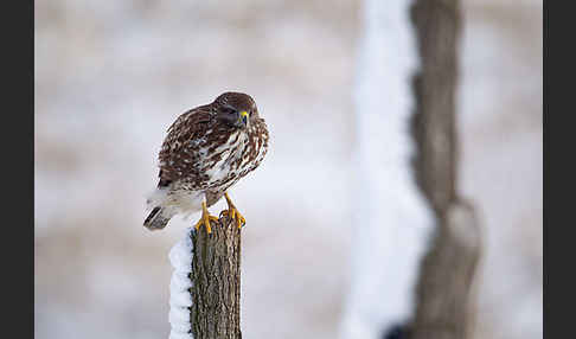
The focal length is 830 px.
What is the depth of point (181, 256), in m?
1.981
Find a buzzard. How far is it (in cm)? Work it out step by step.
Pixel: (208, 159)
Opposite edges: (155, 229), (251, 98)
Size in the image = √((251 - 155)² + (229 - 98)²) = 162 px
Real size ≈ 40.0 cm
Depth = focal length × real size / size in the image = 830 × 40.0 / 162 = 204.9 cm
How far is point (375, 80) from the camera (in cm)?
129.2
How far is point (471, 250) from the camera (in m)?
1.296
